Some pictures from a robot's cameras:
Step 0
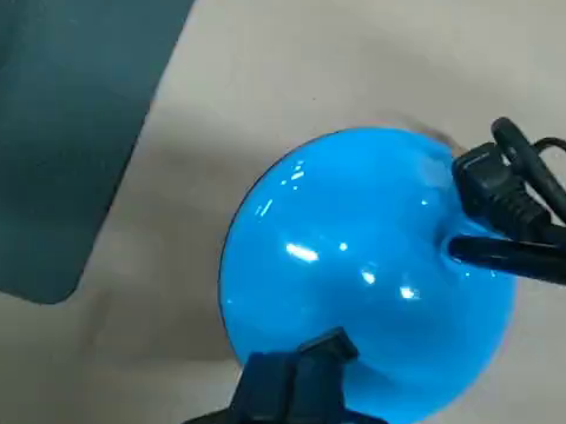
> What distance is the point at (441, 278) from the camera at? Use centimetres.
20 cm
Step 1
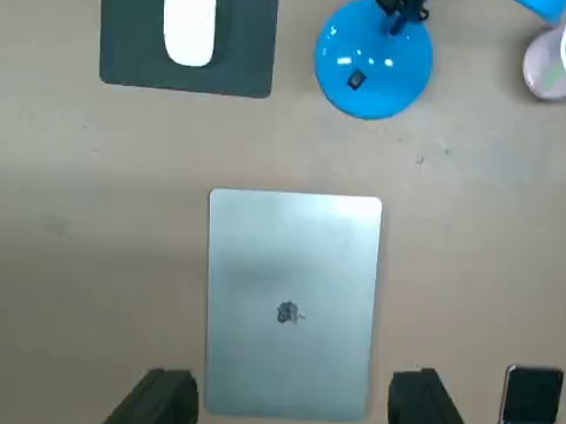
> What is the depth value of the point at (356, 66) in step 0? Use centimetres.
20 cm
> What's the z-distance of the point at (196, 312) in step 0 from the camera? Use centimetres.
20 cm
